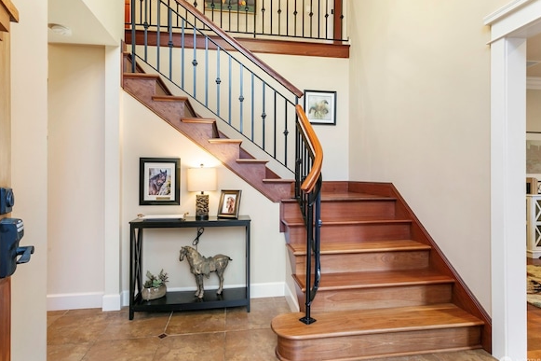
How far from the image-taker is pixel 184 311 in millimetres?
2630

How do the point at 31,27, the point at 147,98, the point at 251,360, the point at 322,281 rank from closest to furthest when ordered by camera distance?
the point at 31,27 → the point at 251,360 → the point at 322,281 → the point at 147,98

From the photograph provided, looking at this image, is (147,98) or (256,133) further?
(256,133)

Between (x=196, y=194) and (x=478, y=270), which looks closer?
(x=478, y=270)

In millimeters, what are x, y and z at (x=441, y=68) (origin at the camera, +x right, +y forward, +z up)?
(1378, 2393, 899)

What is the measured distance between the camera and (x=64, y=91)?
2.68 metres

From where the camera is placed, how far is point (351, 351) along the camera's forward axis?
6.30ft

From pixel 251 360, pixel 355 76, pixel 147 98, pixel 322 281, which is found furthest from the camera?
pixel 355 76

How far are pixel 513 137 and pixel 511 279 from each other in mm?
871

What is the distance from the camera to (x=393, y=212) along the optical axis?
303 centimetres

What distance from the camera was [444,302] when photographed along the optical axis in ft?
7.50

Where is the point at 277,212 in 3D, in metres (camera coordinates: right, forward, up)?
(0.06, 2.91, -0.31)

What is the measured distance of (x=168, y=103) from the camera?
280 centimetres

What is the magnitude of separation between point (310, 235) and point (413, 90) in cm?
176

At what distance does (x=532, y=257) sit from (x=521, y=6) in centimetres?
409

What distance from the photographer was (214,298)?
2660 mm

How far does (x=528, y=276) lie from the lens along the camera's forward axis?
3.44 metres

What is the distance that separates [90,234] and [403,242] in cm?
284

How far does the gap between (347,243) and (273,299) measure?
89cm

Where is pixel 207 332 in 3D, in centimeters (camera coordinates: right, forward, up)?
(-48, 227, -116)

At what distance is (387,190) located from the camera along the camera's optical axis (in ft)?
10.5

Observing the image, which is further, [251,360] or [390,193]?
[390,193]

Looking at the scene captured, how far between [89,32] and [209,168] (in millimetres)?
1448
